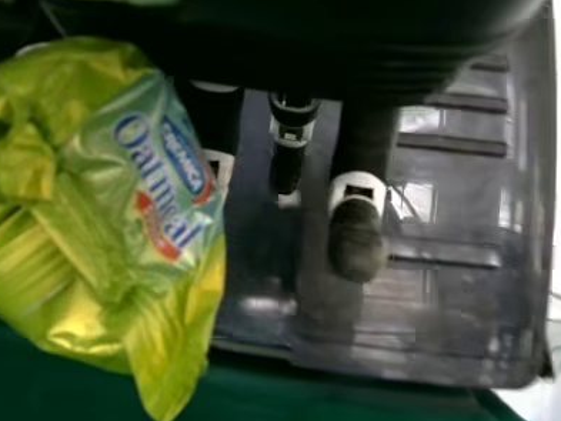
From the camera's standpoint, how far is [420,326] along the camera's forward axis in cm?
20.0

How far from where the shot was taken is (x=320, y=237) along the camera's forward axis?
0.21 m

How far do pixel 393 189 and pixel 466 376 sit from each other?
81 mm

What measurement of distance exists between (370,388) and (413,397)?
2.0cm

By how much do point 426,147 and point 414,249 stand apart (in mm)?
41

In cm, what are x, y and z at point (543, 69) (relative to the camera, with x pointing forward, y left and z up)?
(19.8, -11.1, 5.8)

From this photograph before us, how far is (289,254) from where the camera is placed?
0.23 metres

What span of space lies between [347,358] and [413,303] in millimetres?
34

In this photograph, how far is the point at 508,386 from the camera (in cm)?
19.2

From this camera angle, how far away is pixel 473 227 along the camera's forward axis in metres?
0.20

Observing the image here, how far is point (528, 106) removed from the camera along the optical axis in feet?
0.65

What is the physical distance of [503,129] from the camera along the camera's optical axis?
0.652ft

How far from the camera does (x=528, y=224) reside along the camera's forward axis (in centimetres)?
19.7

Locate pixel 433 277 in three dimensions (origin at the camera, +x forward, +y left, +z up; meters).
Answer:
(0.201, -0.060, -0.027)

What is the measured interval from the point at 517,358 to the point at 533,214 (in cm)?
5.8

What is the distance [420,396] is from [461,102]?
128 mm

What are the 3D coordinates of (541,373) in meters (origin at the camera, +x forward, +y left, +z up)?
(0.201, -0.112, -0.070)

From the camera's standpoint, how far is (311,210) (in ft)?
0.69
